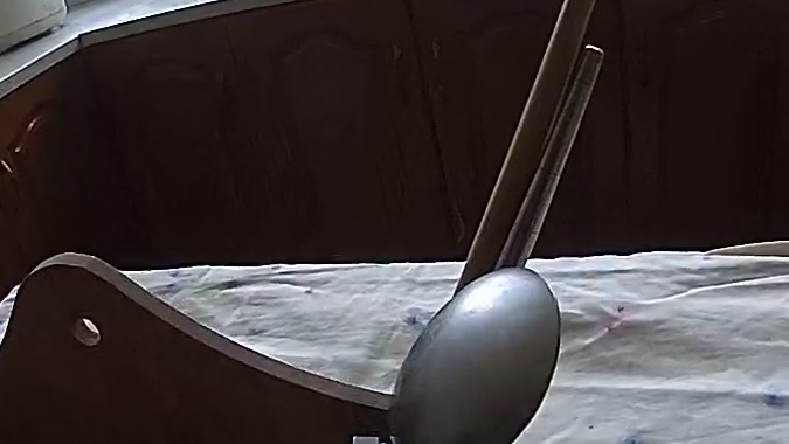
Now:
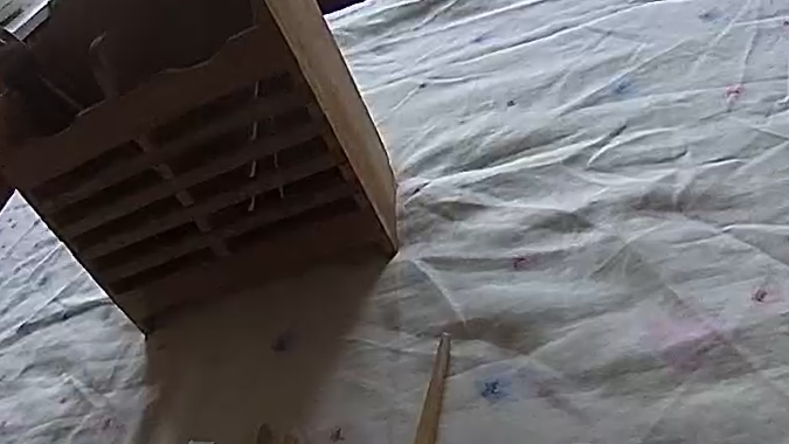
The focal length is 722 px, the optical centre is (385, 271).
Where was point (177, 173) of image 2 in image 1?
out of view
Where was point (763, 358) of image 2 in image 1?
out of view
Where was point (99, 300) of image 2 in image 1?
out of view
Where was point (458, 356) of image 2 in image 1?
out of view
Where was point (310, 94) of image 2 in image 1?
out of view
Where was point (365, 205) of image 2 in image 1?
out of view
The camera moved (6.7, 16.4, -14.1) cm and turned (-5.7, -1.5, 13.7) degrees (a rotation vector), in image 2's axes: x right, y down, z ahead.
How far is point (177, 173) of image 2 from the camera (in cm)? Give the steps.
Match in image 1: out of view, so can't triangulate
Estimated depth: about 29.2 cm
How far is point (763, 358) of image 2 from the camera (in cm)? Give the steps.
Match in image 1: out of view, so can't triangulate
Estimated depth: about 20.0 cm
